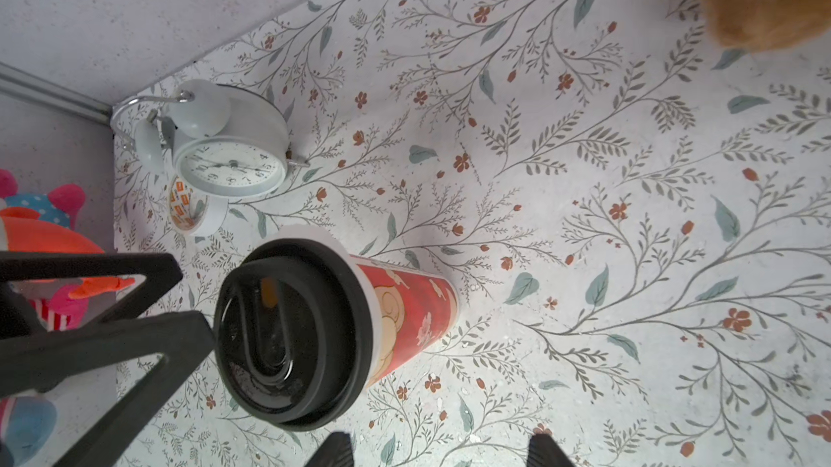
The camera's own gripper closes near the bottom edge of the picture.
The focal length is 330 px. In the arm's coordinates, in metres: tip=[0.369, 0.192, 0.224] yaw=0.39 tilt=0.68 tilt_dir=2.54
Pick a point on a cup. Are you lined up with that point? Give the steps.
Cup: at (410, 318)
Where the gripper would land if it went straight down: (539, 348)
Offset right in the picture ≈ -0.061 m
Offset up in the picture ≈ 0.030 m
Picture right, in the arm's axes = (cos(yaw), sin(yaw)) = (cos(0.39), sin(0.39)) = (0.925, 0.380)
Picture up, in the arm's axes = (-sin(yaw), cos(yaw)) = (-0.380, 0.925)
Move = offset right · picture right + offset up · picture up = -0.061 · (0.925, 0.380) + 0.030 · (-0.380, 0.925) = (-0.068, 0.005) m
Goal = tip + move = (0.369, 0.192) + (-0.068, 0.005) = (0.301, 0.197) m
Length of the move = √((-0.068)² + 0.005²) = 0.068 m
Lined up (within 0.02 m)? 0.068 ≥ 0.02, so no
